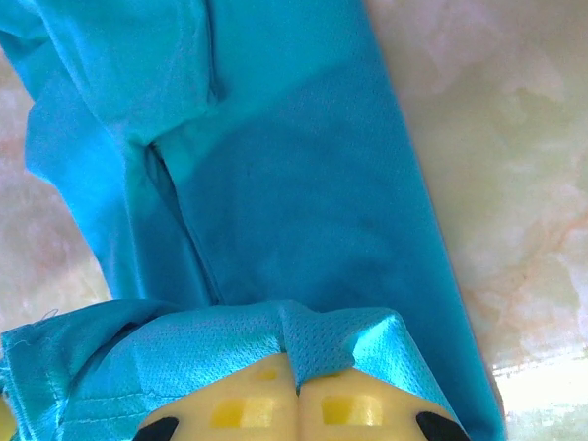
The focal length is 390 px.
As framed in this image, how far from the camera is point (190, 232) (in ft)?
0.657

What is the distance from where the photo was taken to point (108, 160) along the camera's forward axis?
203mm

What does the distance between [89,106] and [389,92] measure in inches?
5.92

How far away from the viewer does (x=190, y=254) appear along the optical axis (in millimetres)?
203

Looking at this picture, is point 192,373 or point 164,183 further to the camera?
point 164,183

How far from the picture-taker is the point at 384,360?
4.08 inches

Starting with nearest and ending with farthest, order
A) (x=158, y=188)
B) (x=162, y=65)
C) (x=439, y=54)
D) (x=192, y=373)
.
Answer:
1. (x=192, y=373)
2. (x=439, y=54)
3. (x=162, y=65)
4. (x=158, y=188)

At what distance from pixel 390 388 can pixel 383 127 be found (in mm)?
108

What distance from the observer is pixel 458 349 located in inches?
6.18

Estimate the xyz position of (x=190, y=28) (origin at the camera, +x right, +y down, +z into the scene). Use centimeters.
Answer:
(-4.6, -8.6, 17.1)

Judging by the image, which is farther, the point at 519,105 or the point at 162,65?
the point at 162,65

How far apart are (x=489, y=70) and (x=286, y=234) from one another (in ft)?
0.343

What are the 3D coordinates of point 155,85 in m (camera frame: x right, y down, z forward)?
(-0.065, -0.063, 0.177)

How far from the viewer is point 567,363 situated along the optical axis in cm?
14.5

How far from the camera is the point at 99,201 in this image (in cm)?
21.5

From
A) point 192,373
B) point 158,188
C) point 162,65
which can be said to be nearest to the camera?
point 192,373

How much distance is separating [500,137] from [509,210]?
1.07 inches

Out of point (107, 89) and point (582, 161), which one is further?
point (107, 89)

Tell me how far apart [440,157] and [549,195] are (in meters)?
0.039

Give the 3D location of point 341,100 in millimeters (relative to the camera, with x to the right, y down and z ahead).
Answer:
(20, -49, 158)

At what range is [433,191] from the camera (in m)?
0.154

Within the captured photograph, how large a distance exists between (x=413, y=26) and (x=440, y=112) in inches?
1.33

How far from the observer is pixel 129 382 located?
130 millimetres
